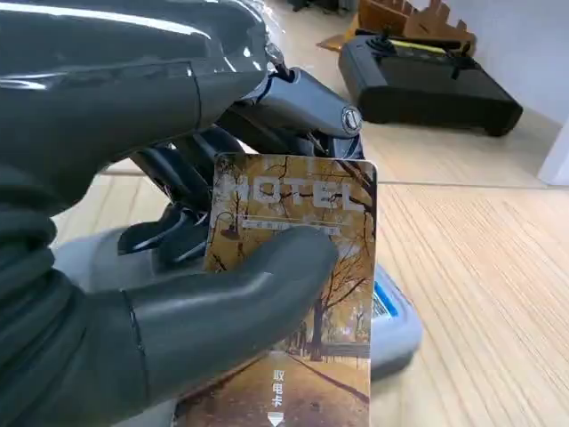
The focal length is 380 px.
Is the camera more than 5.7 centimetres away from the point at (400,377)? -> Yes.
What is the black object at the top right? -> A controller with two joysticks
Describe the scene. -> A dark robotic hand grips a card printed with an autumn, tree-lined path. Behind it, a grey object with a blue label and a black device with two sticks sit on a light wood-grain surface. Part of a brown wooden item is visible at the top.
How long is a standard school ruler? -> About 30 cm (12 inches)
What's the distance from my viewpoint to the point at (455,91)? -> Approximately 33.1 centimetres.
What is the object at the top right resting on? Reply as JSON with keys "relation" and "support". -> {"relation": "on", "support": "pale wooden surface"}
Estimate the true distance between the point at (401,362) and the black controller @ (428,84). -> Approximately 27.9 centimetres.
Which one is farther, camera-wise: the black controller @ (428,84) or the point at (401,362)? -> The black controller @ (428,84).
